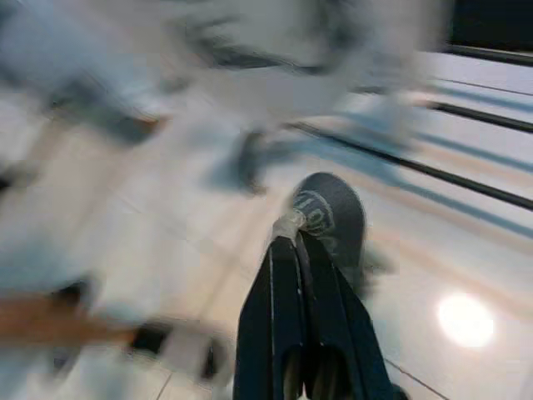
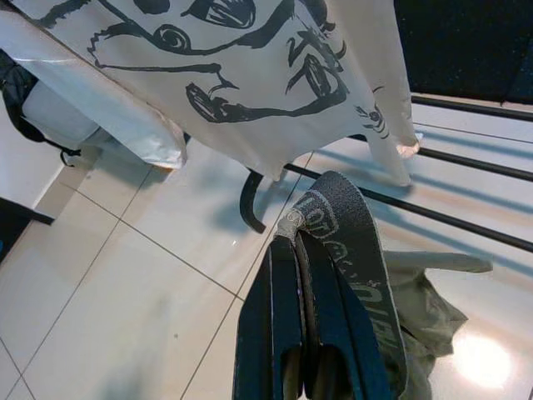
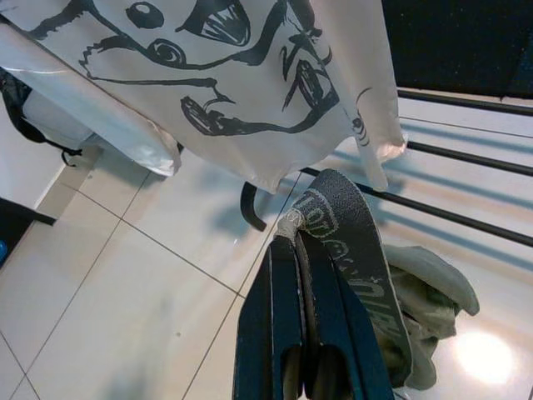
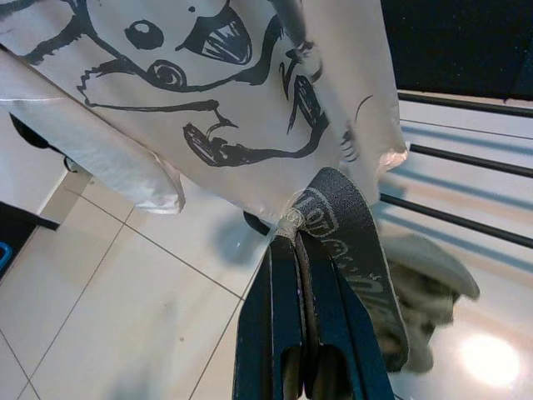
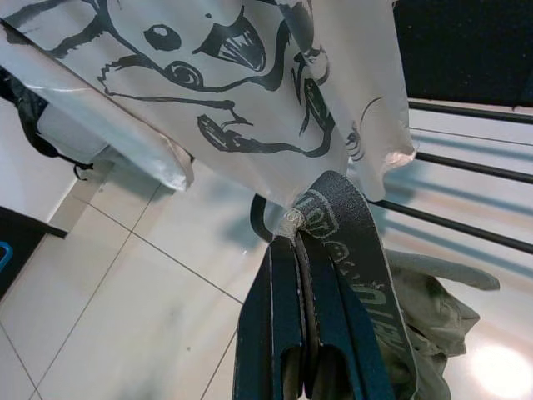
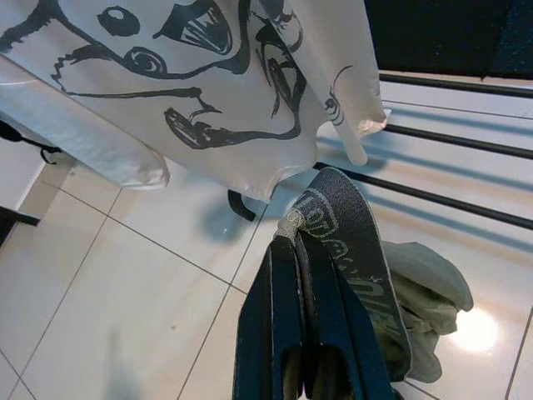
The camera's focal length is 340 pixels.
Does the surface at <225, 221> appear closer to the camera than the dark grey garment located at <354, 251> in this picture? no
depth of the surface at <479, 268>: 61.4 cm
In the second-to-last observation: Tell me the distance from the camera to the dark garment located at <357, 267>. 11.5 cm
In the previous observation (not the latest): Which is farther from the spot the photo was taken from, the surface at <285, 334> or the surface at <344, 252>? the surface at <344, 252>
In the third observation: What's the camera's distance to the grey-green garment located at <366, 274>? 12.2 cm
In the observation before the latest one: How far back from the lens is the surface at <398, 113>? 46.3 cm
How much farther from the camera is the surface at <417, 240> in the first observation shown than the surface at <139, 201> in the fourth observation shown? 14.1 cm
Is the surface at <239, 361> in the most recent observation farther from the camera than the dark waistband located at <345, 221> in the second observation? no
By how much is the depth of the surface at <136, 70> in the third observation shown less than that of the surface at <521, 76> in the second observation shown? 34.2 cm
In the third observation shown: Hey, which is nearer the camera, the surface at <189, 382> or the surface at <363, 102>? the surface at <363, 102>
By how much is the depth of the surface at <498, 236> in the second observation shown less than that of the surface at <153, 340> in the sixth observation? 32.7 cm
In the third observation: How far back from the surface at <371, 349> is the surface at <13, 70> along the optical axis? 28.2 cm
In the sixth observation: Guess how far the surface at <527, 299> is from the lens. 57.1 cm
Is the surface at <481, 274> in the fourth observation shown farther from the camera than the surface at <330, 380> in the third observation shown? yes
